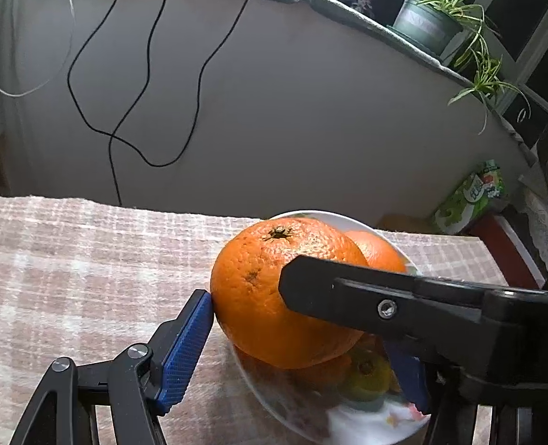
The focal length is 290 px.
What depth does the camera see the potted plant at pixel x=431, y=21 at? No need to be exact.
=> Approx. 16 inches
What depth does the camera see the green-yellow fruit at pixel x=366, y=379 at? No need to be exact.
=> Approx. 6 inches
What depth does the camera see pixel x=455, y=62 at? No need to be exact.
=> Approx. 16 inches
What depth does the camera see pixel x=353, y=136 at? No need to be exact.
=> Approx. 22 inches
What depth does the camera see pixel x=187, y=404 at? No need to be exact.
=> Approx. 5 inches
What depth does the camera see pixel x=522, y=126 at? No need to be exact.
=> Approx. 58 inches
